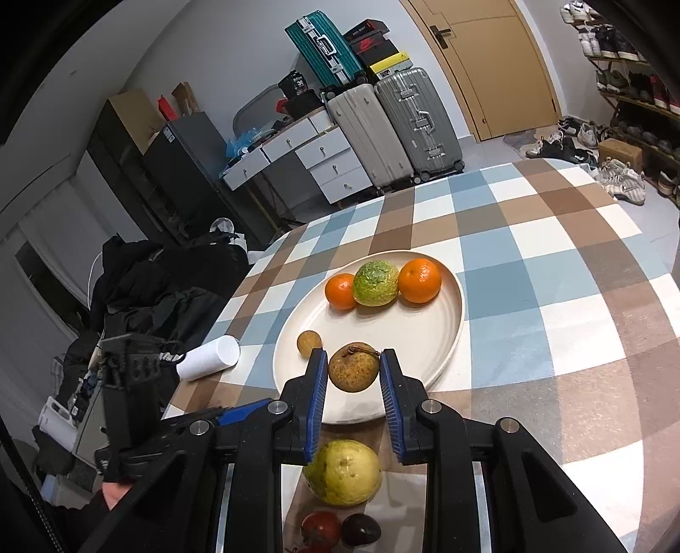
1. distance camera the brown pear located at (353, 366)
12.2 centimetres
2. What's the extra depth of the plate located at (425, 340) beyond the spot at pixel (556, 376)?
8.6 centimetres
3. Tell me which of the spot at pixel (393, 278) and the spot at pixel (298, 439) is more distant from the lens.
the spot at pixel (393, 278)
